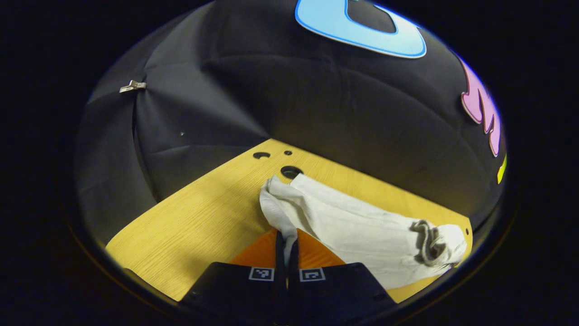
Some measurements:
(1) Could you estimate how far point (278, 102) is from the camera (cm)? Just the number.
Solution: 33.2
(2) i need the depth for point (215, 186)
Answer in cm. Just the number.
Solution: 23.1
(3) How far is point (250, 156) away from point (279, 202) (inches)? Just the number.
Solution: 7.3
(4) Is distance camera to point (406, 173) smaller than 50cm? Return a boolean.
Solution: true
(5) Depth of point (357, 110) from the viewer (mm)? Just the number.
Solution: 266
